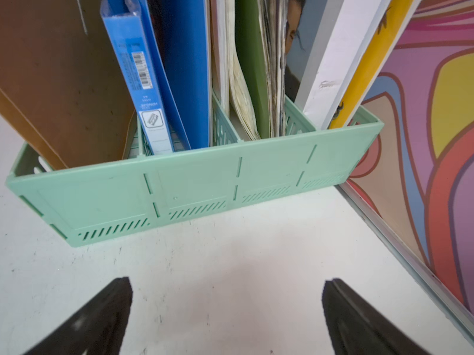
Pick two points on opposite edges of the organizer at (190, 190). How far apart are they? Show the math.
Real size ≈ 32.4 cm
Edges: (21, 198), (356, 165)
Size in pixels = √((356 − 21)² + (198 − 165)²) = 337 px
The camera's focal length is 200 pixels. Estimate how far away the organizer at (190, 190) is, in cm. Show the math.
Depth = focal length × real size ÷ size in pixels = 200 × 32.4 ÷ 337 = 19.2 cm
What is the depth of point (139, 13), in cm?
11.1
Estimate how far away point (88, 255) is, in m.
0.19
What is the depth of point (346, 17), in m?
0.16
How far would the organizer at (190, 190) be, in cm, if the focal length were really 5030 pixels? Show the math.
Depth = focal length × real size ÷ size in pixels = 5030 × 32.4 ÷ 337 = 483.6 cm
